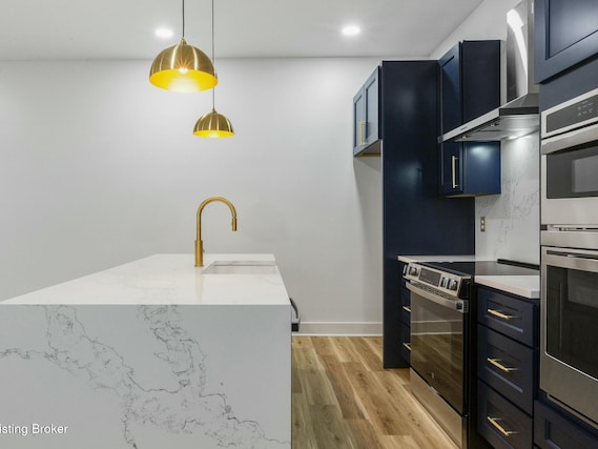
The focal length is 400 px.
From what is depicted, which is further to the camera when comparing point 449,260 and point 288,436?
point 449,260

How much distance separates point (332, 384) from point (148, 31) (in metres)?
3.23

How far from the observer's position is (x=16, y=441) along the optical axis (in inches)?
48.2

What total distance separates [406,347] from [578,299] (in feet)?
5.87

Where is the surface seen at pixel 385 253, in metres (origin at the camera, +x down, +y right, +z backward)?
(0.23, 0.66, -3.16)

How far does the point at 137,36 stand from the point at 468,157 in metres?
2.93

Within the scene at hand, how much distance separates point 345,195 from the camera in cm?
409

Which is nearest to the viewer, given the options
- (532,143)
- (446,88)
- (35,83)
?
(532,143)

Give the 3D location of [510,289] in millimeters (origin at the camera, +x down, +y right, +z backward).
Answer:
(285, 923, -1803)

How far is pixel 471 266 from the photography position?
8.39ft

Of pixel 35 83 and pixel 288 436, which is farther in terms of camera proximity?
pixel 35 83

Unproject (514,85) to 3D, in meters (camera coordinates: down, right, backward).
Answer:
(-0.83, 1.28, -2.45)

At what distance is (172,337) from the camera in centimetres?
126

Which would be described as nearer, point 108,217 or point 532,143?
point 532,143

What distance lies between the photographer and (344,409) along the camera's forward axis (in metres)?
2.49

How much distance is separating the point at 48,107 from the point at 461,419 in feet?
14.6

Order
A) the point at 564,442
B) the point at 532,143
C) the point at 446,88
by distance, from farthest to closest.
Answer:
the point at 446,88, the point at 532,143, the point at 564,442

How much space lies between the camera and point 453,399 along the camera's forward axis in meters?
2.19

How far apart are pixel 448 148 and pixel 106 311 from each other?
8.38 ft

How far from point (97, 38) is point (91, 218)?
5.58 feet

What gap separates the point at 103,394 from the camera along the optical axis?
4.09ft

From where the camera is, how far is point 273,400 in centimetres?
126

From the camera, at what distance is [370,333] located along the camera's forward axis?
4116 mm
